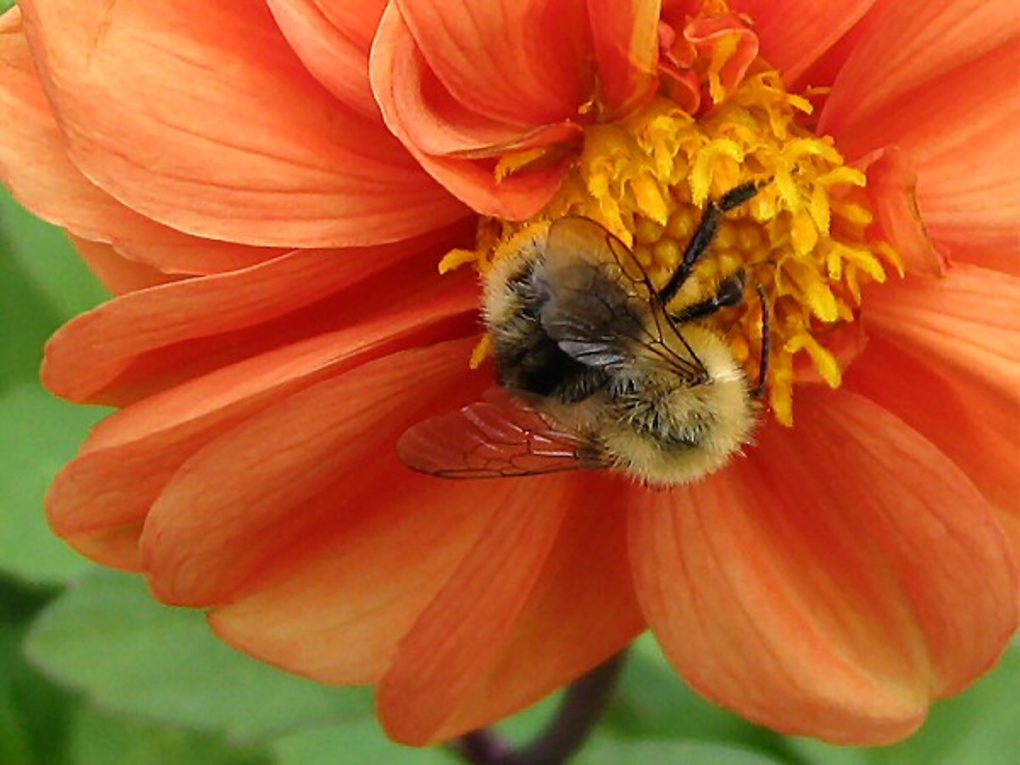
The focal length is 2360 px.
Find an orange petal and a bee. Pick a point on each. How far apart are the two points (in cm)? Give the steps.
Orange petal: pixel (220, 408), depth ~ 11.9 cm
Bee: pixel (599, 366), depth ~ 12.1 cm
Difference in the image plane ~ 1.9 cm
Depth difference = 12.1 - 11.9 = 0.2 cm
Distance = sqrt(difference in the image plane**2 + depth difference**2) = sqrt(1.9**2 + 0.2**2) = 1.9 cm
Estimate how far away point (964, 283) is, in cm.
12.2
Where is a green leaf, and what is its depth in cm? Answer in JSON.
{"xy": [174, 667], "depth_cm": 16.8}
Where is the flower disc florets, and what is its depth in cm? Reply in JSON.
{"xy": [753, 237], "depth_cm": 12.4}
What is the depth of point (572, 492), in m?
0.136
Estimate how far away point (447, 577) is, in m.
0.133
